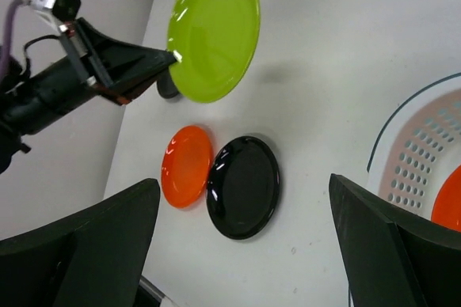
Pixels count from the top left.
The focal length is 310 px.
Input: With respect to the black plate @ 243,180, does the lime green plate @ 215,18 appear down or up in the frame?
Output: up
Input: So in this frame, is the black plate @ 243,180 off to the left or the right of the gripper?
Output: left
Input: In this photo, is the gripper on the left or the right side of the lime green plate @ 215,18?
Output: right
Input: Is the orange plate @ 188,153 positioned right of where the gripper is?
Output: no
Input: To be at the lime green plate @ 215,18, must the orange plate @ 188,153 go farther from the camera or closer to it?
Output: closer
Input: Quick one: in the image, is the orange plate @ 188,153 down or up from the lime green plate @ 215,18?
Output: down
